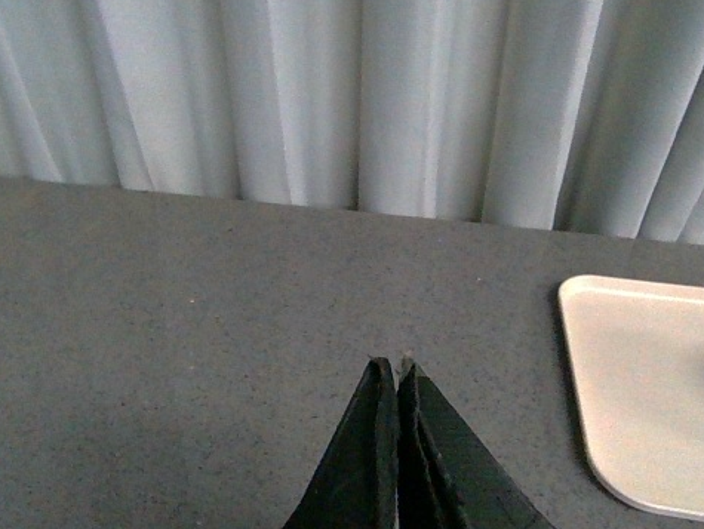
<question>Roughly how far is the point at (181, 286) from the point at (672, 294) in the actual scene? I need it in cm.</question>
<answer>Roughly 42.4cm.</answer>
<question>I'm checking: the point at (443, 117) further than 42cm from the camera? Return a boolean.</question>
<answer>true</answer>
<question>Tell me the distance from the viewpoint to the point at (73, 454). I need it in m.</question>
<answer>About 0.362m from the camera.</answer>
